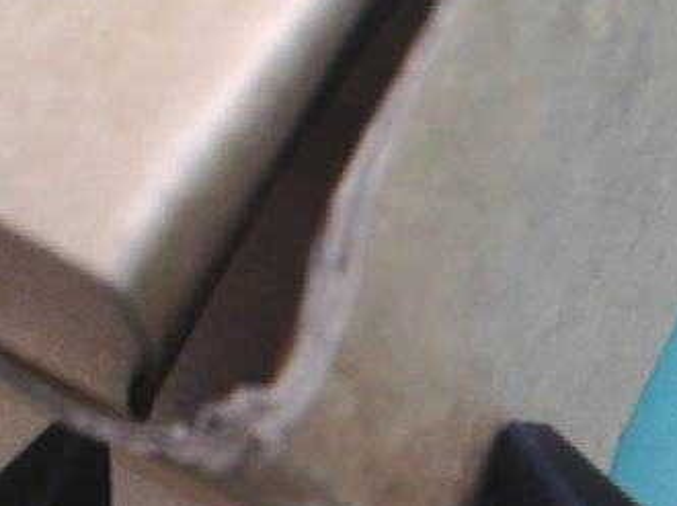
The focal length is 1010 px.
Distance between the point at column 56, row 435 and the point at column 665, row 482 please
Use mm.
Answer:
~153 mm
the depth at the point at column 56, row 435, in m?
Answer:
Maybe 0.110 m.
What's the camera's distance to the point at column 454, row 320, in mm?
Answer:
Roughly 93 mm from the viewpoint.
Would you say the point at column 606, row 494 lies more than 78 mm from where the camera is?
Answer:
Yes
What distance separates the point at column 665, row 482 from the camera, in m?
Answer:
About 0.222 m from the camera.
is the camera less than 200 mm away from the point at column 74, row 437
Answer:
Yes
